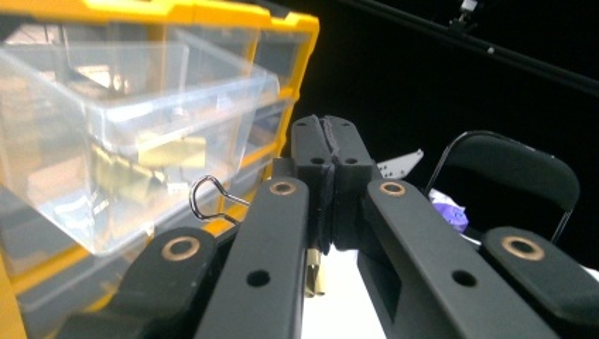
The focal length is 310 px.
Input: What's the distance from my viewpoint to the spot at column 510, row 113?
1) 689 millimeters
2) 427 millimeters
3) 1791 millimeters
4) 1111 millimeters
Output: 4
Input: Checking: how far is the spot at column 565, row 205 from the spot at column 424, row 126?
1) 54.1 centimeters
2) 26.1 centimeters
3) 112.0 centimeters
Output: 1
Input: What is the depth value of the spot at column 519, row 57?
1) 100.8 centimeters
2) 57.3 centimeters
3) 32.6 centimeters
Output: 1
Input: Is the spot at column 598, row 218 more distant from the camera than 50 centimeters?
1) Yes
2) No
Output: 1
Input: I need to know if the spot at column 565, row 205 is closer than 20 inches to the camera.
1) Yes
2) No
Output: 2
